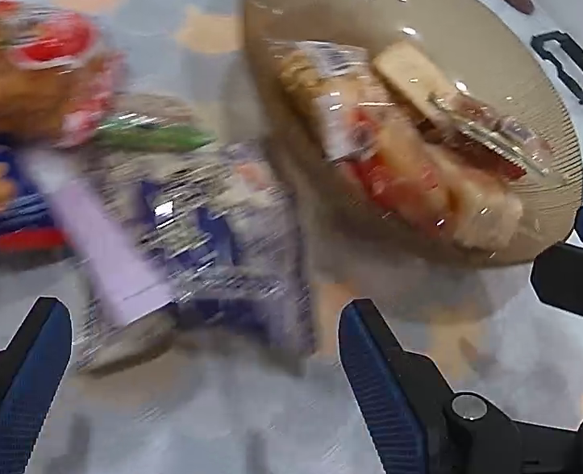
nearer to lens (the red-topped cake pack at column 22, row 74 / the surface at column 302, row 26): the red-topped cake pack at column 22, row 74
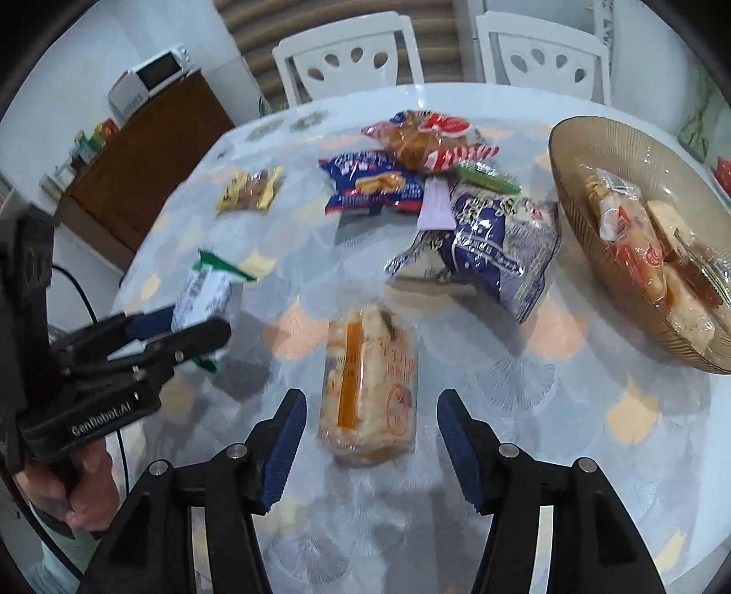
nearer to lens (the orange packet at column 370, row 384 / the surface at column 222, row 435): the orange packet at column 370, row 384
